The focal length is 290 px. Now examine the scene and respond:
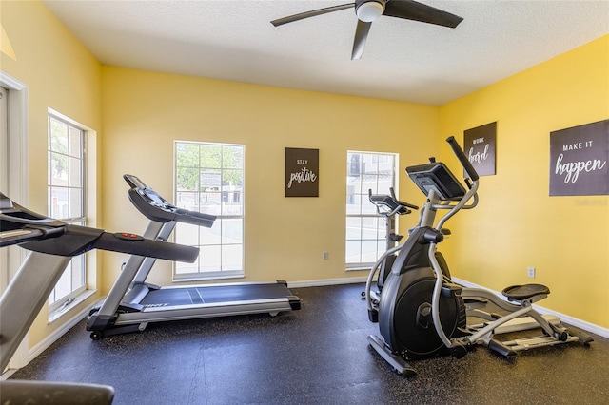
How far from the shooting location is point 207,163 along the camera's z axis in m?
4.05

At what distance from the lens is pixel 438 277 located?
2.19 m

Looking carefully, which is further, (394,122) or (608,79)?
(394,122)

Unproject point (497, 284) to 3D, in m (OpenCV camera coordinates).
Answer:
(2.59, 1.11, 3.95)

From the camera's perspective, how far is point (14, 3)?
2.09 metres

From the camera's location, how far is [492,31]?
2770 millimetres

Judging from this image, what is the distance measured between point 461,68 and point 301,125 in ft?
7.06

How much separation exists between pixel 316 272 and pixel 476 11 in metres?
3.53

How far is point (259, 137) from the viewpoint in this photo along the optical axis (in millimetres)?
4137

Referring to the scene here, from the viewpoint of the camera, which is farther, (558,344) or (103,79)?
(103,79)

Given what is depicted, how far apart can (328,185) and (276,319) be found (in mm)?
2103

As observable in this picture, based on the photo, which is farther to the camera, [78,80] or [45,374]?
[78,80]

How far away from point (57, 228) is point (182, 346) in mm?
1870

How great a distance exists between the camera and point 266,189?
4.18 meters

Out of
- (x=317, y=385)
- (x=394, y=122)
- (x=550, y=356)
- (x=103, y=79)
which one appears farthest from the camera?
(x=394, y=122)

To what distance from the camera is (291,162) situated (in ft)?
14.0

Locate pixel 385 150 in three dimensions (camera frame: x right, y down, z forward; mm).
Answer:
(1314, -837, 4738)

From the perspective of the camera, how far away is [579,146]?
9.93 ft

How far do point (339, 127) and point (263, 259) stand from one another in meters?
2.27

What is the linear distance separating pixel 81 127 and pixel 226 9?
212 centimetres

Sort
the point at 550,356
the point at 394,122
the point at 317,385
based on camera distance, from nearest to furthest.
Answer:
the point at 317,385 < the point at 550,356 < the point at 394,122

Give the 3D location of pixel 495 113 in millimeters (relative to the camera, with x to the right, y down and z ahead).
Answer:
(2588, -1207, 3980)

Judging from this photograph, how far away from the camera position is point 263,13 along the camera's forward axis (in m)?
2.55
